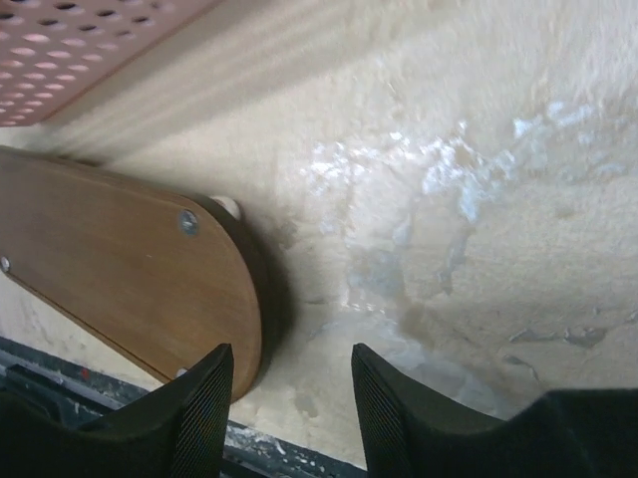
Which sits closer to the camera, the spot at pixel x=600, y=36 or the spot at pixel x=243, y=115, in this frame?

The spot at pixel x=600, y=36

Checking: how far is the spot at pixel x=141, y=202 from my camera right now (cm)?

19.7cm

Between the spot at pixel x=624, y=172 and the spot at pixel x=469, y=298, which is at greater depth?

The spot at pixel x=469, y=298

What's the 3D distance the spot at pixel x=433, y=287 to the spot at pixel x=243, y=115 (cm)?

10.7cm

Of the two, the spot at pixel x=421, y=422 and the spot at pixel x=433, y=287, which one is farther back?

The spot at pixel x=433, y=287

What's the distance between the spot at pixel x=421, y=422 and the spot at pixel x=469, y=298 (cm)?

7.9cm

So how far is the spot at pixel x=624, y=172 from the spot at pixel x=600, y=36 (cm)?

3.5cm

